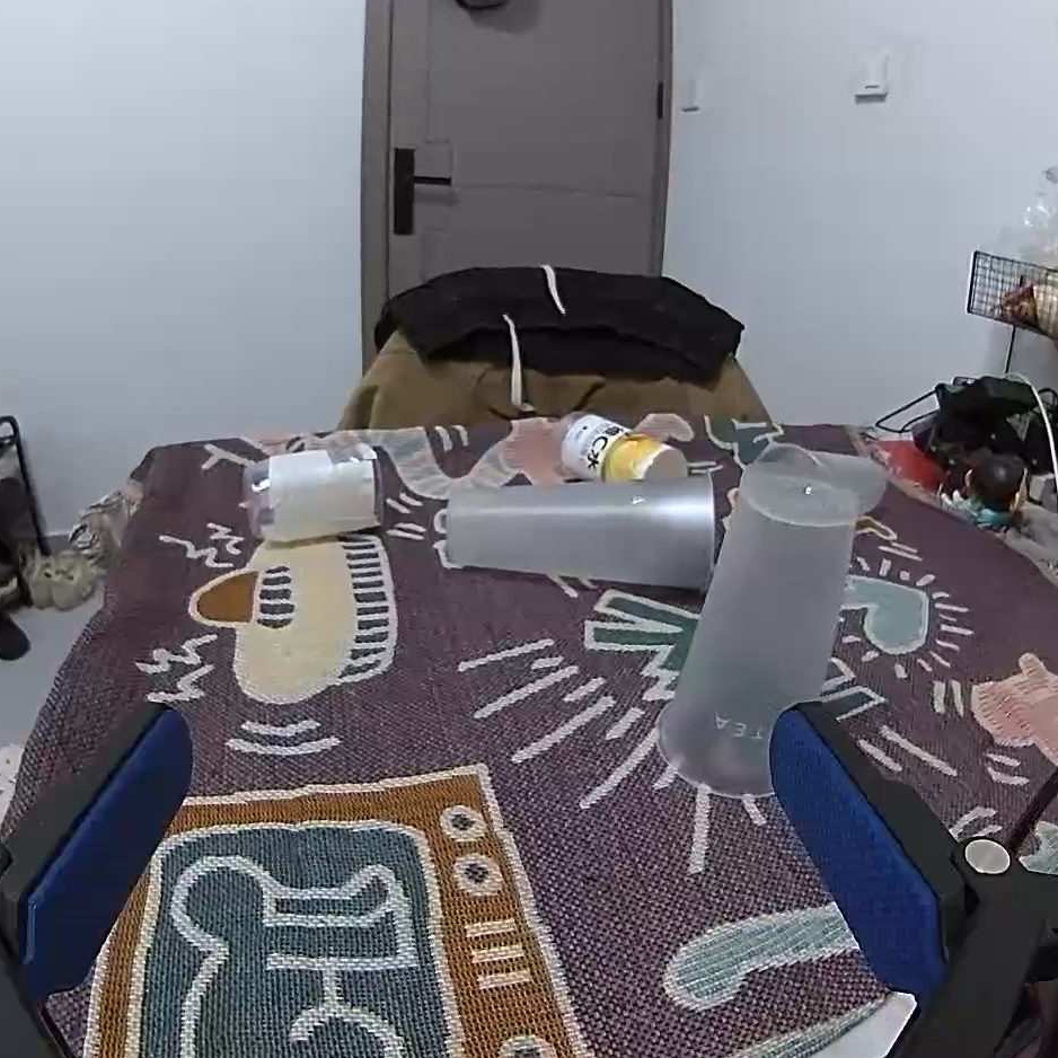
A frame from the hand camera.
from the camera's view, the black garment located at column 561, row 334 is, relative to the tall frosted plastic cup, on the left.
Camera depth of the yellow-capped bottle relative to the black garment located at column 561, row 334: closer.
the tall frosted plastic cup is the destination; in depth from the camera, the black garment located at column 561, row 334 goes closer
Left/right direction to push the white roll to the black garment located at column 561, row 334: right.
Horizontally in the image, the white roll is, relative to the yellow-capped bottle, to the left.
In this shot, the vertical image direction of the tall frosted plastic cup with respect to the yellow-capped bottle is down.
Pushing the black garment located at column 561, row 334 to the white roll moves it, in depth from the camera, closer
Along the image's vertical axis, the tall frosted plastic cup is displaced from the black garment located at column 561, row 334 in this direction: down.
